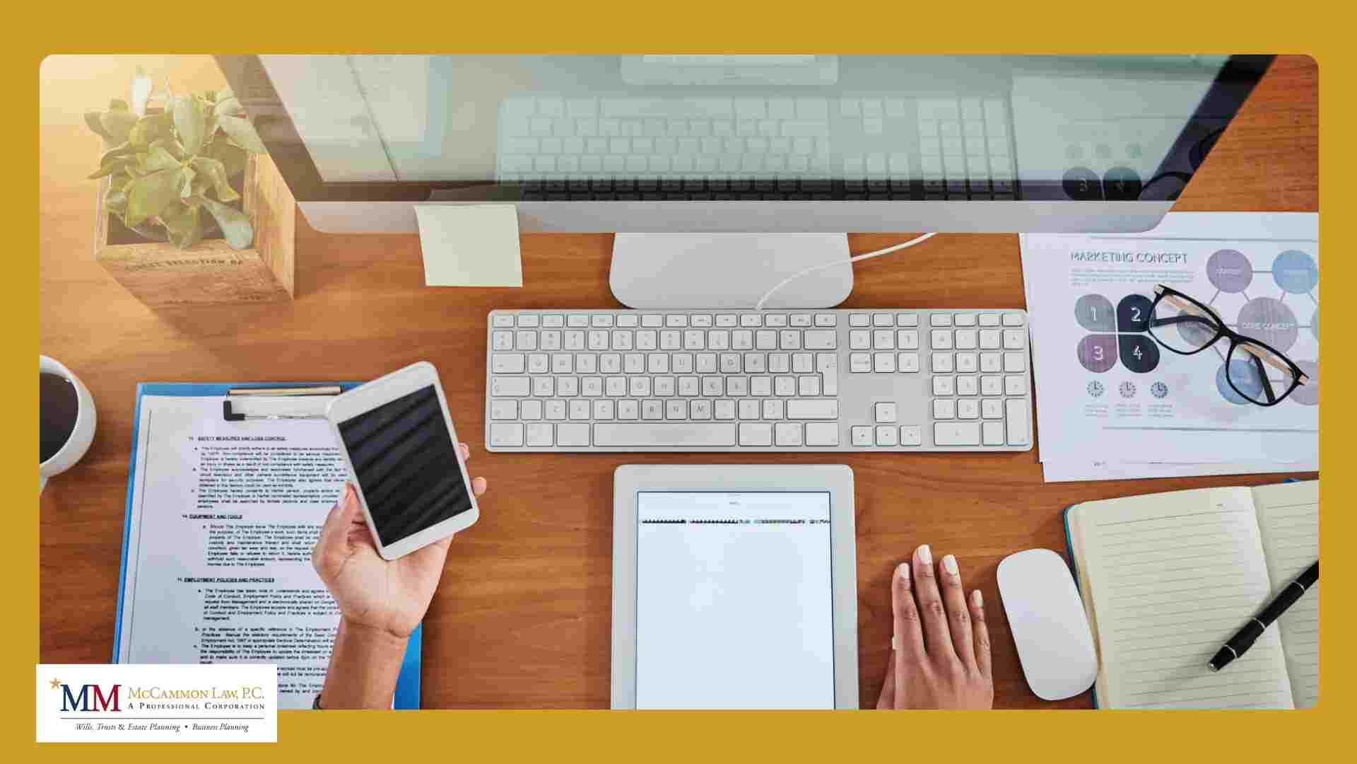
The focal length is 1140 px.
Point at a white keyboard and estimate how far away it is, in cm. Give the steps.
Position in the image: (759, 380)
Edges: (486, 380), (1027, 380)
Size in the image = 1027 - 486 = 541 px
Physical size ≈ 43.3 cm
Depth = focal length * physical size / size in the image = 1140 * 43.3 / 541 = 91.2 cm
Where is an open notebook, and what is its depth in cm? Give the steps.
Position in the image: (1199, 595)
Edges: (1079, 579), (1318, 612)
Size in the image = sqrt((1318 - 1079)^2 + (612 - 579)^2) = 241 px
Physical size ≈ 18.5 cm
Depth = focal length * physical size / size in the image = 1140 * 18.5 / 241 = 87.5 cm
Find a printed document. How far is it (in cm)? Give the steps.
Position in the image: (228, 542)
Edges: (215, 399), (280, 706)
Size in the image = sqrt((280 - 215)^2 + (706 - 399)^2) = 314 px
Physical size ≈ 24.3 cm
Depth = focal length * physical size / size in the image = 1140 * 24.3 / 314 = 88.2 cm
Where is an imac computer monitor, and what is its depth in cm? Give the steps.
Position in the image: (740, 144)
Edges: (268, 144), (1212, 144)
Size in the image = 1212 - 268 = 944 px
Physical size ≈ 66.3 cm
Depth = focal length * physical size / size in the image = 1140 * 66.3 / 944 = 80.1 cm
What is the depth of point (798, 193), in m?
0.840
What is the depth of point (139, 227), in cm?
86.3
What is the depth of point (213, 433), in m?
0.906
